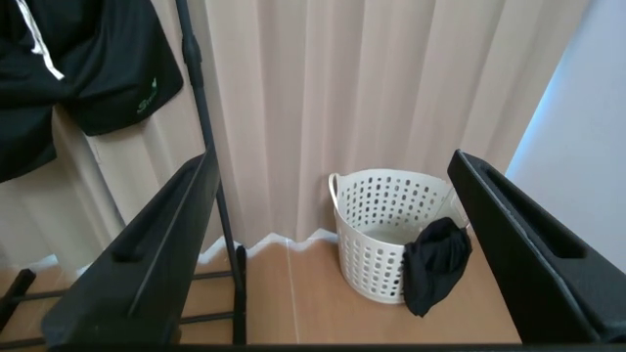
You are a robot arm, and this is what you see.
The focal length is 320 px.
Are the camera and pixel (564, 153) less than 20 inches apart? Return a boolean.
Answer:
False
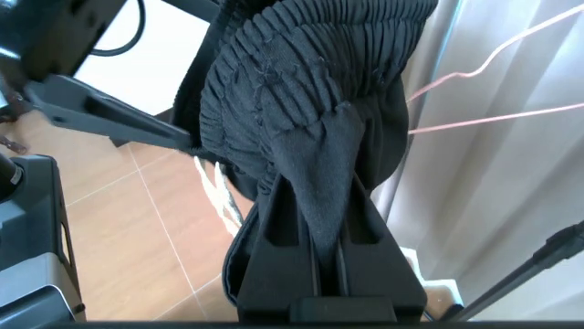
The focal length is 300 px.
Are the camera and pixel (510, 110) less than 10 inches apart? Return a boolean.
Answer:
False
